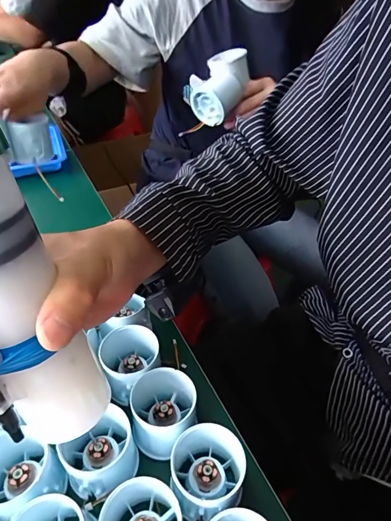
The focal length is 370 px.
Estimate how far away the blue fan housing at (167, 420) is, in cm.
30.3
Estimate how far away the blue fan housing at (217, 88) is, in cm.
53.0
